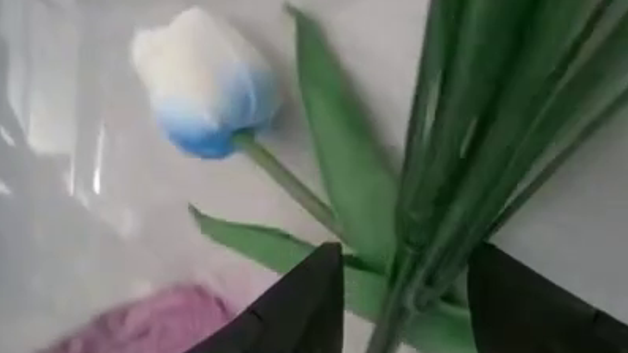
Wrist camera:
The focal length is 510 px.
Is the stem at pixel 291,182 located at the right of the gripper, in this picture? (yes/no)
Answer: no
